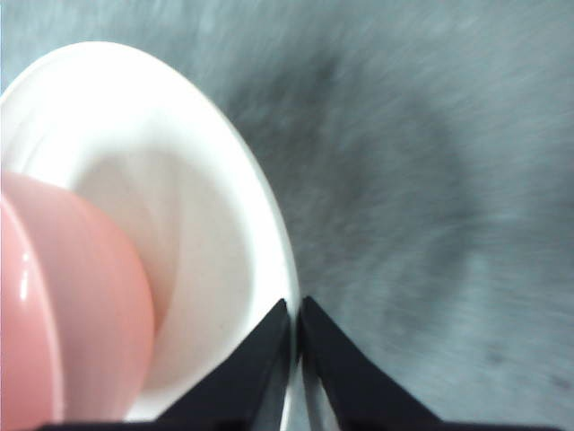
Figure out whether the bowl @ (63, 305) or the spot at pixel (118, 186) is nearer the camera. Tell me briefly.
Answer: The closer one is the bowl @ (63, 305).
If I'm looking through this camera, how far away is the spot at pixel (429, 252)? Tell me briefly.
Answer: 19.3 cm, roughly.
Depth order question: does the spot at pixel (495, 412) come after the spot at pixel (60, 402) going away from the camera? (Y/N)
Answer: Y.
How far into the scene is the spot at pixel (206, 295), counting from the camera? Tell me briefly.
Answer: The depth is 15.2 cm.
